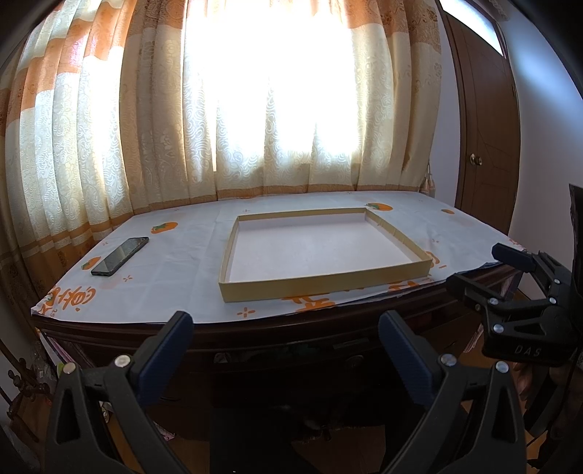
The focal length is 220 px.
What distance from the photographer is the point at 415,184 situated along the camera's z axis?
2.608 feet

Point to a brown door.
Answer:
(477,146)

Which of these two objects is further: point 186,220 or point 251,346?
point 186,220

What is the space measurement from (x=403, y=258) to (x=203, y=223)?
0.46 meters

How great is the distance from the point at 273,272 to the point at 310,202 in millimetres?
376

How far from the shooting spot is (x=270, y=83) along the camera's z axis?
1.784ft

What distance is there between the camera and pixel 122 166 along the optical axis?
585 mm

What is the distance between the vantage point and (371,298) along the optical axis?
26.0 centimetres

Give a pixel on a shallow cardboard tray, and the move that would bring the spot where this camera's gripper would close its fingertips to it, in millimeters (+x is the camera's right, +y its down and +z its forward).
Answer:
[320,284], offset (44, 8, 138)

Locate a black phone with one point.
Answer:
(120, 255)

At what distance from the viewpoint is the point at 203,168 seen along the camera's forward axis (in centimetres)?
66.0

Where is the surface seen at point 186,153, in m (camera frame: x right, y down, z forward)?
(-0.318, -0.308, 0.618)

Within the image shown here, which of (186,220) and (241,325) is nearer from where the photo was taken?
(241,325)

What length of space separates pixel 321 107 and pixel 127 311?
2.435 feet

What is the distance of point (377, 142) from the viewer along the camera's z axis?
26.58 inches

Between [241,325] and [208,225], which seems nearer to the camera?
[241,325]

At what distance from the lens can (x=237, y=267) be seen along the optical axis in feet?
1.13

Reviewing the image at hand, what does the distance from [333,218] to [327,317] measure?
0.973 feet

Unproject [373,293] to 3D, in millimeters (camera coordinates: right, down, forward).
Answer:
(113, 56, 264)

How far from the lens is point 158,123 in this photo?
54.1 cm
